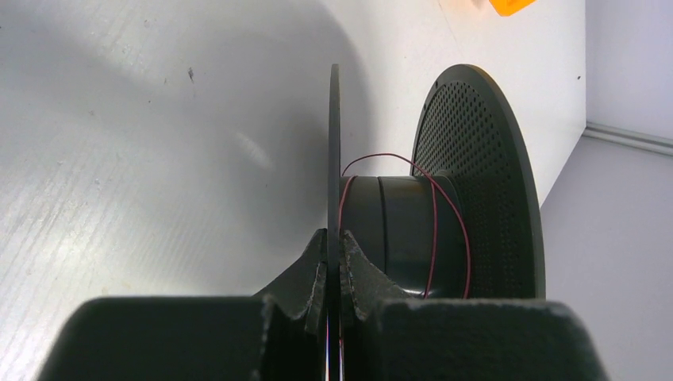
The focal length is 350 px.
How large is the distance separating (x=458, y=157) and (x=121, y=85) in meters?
0.17

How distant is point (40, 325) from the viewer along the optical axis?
181mm

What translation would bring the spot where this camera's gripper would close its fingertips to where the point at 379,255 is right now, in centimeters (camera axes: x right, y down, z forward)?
(2.1, 0.7, 1.2)

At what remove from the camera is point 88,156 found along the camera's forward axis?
0.546ft

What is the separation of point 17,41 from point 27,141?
41 mm

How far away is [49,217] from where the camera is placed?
0.543ft

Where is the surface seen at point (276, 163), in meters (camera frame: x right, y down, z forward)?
(-0.044, -0.027, 0.243)

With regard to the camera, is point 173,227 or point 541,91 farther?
point 541,91

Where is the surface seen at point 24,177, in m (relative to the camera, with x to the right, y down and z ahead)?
(-0.141, -0.012, 0.153)

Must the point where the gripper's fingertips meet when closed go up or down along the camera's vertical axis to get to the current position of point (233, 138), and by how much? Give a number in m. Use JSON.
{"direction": "up", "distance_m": 0.058}

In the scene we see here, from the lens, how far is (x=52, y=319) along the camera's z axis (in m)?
0.18

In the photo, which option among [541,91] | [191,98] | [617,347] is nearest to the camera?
[191,98]

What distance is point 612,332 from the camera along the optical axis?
2.305 feet

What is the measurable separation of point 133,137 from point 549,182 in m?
0.84

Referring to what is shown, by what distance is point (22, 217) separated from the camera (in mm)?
159

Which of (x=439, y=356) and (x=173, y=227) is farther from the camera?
(x=173, y=227)

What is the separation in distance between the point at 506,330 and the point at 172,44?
19.6cm

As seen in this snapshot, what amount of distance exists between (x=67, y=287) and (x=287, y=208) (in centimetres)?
14.1

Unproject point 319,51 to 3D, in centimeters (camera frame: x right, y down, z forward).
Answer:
(-1.3, -10.2, 23.2)

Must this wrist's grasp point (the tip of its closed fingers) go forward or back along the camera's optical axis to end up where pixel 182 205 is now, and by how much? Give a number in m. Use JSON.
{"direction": "forward", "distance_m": 0.059}

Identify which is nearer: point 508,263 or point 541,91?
point 508,263

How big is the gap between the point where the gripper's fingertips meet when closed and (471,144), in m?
0.07

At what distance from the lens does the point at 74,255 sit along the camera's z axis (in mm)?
179

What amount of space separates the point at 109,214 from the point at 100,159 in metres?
0.03

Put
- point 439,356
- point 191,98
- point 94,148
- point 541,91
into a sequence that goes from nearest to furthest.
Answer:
point 439,356, point 94,148, point 191,98, point 541,91

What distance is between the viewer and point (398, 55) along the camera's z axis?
284 millimetres

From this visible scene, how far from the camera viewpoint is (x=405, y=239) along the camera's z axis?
162 mm
